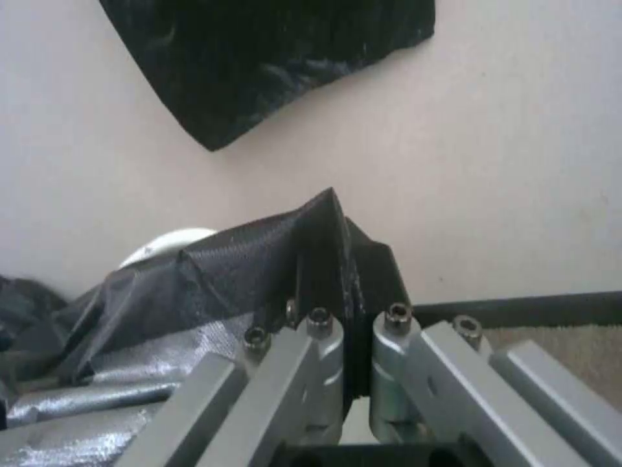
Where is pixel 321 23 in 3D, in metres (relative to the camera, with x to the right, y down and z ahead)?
(0.010, -0.163, 0.325)

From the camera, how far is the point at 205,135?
0.389m

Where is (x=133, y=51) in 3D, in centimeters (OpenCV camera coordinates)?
(-18.5, -14.2, 32.4)

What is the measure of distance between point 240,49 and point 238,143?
0.354 ft

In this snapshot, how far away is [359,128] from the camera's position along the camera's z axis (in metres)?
0.396

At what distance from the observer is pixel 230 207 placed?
0.496 meters

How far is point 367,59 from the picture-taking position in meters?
0.345

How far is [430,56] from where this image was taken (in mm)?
336

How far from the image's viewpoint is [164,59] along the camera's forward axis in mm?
332

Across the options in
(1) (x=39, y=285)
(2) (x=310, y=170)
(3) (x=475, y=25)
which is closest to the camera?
(3) (x=475, y=25)

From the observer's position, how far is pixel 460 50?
329 mm

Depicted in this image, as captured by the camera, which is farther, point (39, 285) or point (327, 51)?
point (39, 285)

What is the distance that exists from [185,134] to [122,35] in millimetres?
123

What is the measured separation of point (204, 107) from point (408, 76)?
236mm

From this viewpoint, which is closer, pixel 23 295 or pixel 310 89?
pixel 310 89

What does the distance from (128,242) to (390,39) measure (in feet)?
1.642

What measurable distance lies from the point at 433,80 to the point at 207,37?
0.809ft

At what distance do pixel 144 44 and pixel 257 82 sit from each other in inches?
4.66

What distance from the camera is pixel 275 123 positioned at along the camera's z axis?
404mm

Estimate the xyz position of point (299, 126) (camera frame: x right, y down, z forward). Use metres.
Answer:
(-0.015, -0.102, 0.403)

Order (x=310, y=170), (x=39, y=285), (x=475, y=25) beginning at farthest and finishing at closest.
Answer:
(x=39, y=285)
(x=310, y=170)
(x=475, y=25)

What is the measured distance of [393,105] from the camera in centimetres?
37.4

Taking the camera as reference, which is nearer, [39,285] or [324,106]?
[324,106]
